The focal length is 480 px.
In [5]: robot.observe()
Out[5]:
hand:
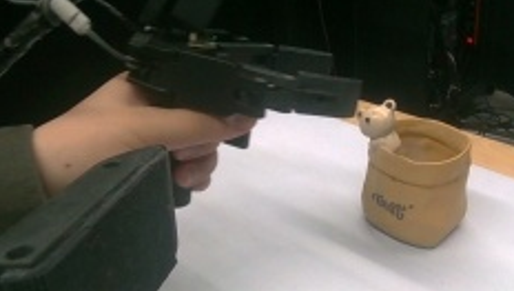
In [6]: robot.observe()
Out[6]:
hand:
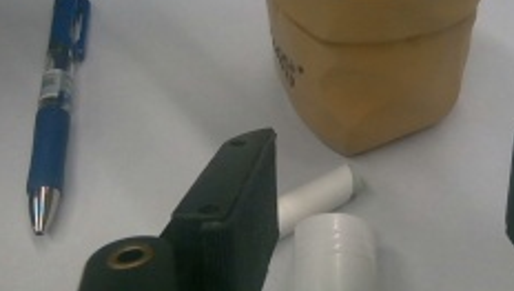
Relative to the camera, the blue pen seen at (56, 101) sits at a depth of 20.8 centimetres.
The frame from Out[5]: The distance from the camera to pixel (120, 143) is 28.1 centimetres.
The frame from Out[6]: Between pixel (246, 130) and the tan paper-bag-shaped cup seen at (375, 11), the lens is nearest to the tan paper-bag-shaped cup seen at (375, 11).
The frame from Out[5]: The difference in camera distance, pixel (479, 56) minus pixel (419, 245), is 170.0 centimetres.
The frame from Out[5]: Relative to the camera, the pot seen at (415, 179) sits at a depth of 33.1 centimetres.
